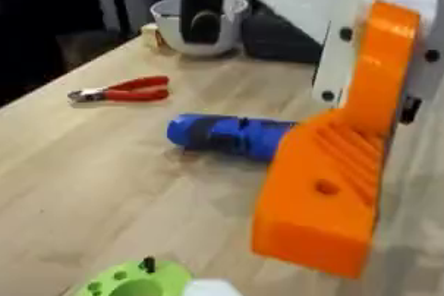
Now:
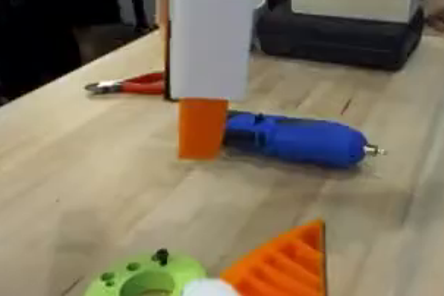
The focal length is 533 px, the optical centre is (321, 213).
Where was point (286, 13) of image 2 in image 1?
[269, 16]
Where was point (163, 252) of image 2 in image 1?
[150, 260]
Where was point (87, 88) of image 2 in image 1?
[70, 96]
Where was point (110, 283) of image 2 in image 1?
[97, 293]
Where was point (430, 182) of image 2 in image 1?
[416, 182]
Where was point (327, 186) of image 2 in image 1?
hidden
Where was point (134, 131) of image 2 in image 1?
[118, 138]
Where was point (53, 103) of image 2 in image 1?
[36, 112]
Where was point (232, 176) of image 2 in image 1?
[218, 181]
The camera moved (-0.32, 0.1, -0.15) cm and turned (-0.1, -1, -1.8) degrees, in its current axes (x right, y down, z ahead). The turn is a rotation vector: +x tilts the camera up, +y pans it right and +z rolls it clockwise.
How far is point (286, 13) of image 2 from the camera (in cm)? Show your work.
In image 1: (269, 16)
Lens distortion: small
Without the rotation = (269, 16) rotated by (0.1, 1, 1.8) degrees = (285, 14)
Shift in x = 285 - 286 = -1 px, too small to triangulate
Depth by eye: about 82.9 cm
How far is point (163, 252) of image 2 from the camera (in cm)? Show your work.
In image 1: (150, 260)
Lens distortion: small
Without the rotation = (150, 260) rotated by (0.1, 1, 1.8) degrees = (159, 254)
Shift in x = 159 - 163 = -4 px, too small to triangulate
Depth by eye: about 39.9 cm
